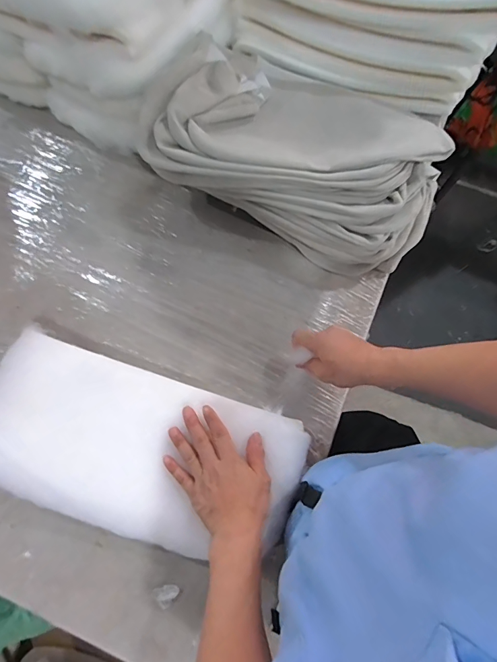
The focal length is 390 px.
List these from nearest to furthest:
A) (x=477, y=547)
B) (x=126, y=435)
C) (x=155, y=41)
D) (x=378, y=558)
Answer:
1. (x=477, y=547)
2. (x=378, y=558)
3. (x=126, y=435)
4. (x=155, y=41)

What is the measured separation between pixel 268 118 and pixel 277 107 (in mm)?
43

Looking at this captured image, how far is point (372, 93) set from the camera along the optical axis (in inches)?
30.46

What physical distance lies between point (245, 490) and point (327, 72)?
2.580 ft

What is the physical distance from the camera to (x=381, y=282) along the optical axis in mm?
707

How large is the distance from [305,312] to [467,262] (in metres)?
1.189

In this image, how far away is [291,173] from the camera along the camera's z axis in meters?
0.613

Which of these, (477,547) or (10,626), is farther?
(10,626)

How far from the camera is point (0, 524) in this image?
57.1 cm

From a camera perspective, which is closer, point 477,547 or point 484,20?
point 477,547

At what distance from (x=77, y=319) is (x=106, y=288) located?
0.233ft

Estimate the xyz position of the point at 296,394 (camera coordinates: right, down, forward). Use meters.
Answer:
(0.079, 0.104, 0.632)

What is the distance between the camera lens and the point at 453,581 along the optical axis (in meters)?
0.207

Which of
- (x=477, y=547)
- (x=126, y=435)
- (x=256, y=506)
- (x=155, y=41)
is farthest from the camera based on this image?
(x=155, y=41)

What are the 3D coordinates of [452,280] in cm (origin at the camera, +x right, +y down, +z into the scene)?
(80.1, -19.7, 151.2)

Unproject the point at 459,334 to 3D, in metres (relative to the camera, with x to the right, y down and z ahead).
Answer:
(0.792, 0.014, 1.448)

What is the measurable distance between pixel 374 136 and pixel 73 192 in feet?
1.829

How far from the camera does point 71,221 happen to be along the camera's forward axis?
0.722 m

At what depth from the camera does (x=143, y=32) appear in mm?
584

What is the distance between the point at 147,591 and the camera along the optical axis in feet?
1.794

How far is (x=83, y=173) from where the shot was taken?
0.754 m

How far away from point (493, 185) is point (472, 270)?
0.401 meters

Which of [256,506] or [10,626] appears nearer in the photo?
[256,506]
